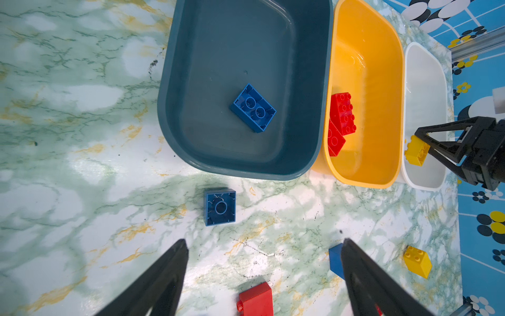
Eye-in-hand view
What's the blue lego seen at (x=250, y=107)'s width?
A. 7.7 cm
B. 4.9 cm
B. 4.9 cm
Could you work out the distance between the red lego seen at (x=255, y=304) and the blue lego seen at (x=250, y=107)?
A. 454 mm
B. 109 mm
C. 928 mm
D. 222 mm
D. 222 mm
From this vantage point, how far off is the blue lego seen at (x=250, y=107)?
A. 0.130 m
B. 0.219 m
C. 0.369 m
B. 0.219 m
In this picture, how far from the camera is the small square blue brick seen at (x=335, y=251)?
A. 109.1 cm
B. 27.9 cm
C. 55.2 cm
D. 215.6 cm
B. 27.9 cm
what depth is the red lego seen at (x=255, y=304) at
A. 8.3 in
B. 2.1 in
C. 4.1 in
A. 8.3 in
